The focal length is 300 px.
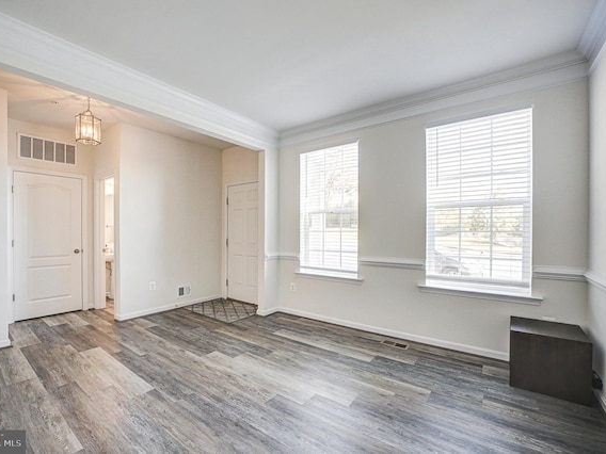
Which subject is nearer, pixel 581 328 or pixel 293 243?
pixel 581 328

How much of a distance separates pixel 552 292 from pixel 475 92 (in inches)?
79.8

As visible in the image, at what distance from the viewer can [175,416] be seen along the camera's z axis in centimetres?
204

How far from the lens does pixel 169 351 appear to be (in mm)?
3119

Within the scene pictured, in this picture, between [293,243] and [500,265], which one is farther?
[293,243]

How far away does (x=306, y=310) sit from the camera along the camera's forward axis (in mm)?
4352

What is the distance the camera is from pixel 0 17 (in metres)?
1.96

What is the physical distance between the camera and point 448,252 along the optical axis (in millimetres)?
3228

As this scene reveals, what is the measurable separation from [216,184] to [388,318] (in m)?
3.81

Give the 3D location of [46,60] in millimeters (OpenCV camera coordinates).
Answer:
(-1981, -1287, 2218)

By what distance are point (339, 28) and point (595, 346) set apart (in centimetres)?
313

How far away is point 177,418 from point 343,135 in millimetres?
3493

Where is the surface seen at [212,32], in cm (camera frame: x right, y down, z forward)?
(-69, -148, 222)

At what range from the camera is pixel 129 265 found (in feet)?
13.9

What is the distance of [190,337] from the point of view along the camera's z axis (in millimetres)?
3528

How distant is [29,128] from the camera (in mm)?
4127

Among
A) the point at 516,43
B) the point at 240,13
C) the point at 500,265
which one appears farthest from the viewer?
the point at 500,265

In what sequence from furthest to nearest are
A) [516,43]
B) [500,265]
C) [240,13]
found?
[500,265] > [516,43] > [240,13]

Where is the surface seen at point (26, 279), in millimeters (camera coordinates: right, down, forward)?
(-3945, 752, 4084)

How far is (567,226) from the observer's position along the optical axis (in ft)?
8.71

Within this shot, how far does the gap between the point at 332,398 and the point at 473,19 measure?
2.98 meters

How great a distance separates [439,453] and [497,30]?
9.57ft

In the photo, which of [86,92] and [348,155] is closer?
[86,92]
